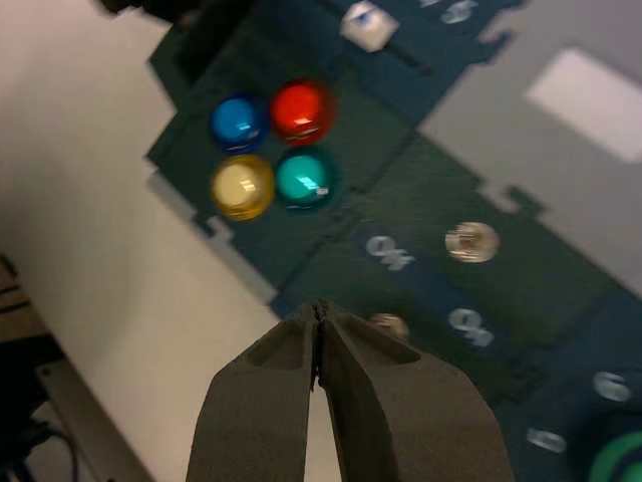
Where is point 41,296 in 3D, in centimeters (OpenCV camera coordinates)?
(-24.3, 4.9, 35.1)

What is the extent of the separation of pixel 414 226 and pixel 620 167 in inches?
3.14

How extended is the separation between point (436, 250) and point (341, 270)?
43 millimetres

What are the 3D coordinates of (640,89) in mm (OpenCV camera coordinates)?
(122, -58, 173)

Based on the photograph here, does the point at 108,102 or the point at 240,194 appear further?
the point at 108,102

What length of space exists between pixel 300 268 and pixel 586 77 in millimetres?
142

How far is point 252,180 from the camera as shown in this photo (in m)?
0.21

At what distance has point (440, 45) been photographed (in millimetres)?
191

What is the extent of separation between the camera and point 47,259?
34.9 centimetres

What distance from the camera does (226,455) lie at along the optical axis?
0.07 meters

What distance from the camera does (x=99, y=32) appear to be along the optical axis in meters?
0.34

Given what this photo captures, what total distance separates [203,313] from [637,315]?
24.5 centimetres

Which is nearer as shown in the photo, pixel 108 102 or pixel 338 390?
pixel 338 390

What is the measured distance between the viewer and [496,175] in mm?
184

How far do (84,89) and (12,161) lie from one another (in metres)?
0.10

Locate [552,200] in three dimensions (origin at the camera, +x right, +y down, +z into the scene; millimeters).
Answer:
(92, -16, 179)

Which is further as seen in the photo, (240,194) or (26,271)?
(26,271)

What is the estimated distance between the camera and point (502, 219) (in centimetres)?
18.3

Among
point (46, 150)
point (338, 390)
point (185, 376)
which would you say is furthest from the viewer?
point (46, 150)

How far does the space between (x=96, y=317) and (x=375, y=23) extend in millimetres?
297

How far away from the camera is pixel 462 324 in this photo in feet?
0.61

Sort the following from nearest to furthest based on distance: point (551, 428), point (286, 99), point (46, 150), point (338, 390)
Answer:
point (338, 390), point (551, 428), point (286, 99), point (46, 150)

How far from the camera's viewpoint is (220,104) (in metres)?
0.21
